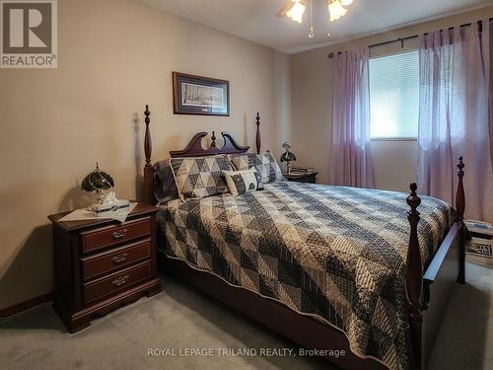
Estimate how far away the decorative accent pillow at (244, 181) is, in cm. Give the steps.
Edges: (226, 183), (260, 179)
Actual size: about 32.8 cm
Size in pixels = sqrt((260 - 226)^2 + (183 - 179)^2) = 34 px
Focal length: about 300 px
Depth = focal length * actual size / size in pixels = 300 * 32.8 / 34 = 289.4 cm
